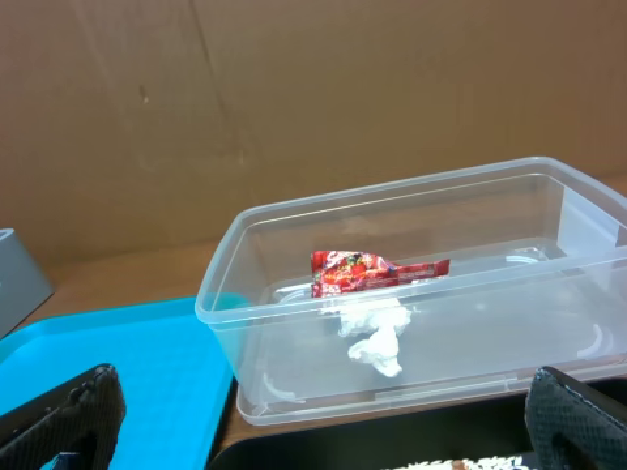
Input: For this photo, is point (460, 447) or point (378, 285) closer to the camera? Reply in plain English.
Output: Point (460, 447) is closest.
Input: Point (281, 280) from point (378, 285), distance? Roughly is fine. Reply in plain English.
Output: That's roughly 12 centimeters.
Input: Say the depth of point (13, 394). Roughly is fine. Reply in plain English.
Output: I'd say 42 centimeters.
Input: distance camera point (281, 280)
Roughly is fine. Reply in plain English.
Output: 47 centimeters.
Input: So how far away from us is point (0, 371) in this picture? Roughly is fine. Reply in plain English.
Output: 45 centimeters.
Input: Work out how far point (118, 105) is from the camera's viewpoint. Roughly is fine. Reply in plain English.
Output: 58 centimeters from the camera.
